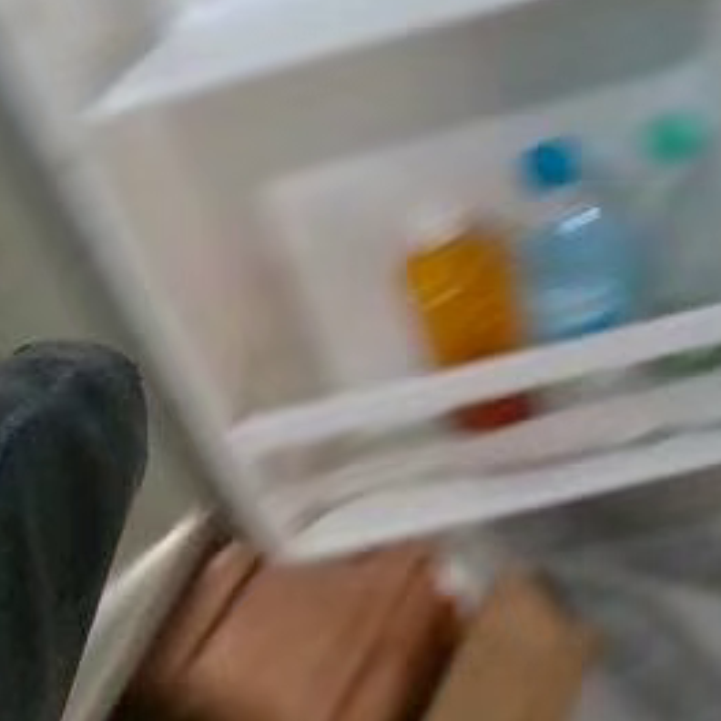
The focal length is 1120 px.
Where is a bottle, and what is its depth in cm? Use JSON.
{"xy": [580, 249], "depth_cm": 61.8}
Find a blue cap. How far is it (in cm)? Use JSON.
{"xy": [550, 162], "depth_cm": 59.5}
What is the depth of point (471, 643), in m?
0.90
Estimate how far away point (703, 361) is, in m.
0.67
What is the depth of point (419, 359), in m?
0.71
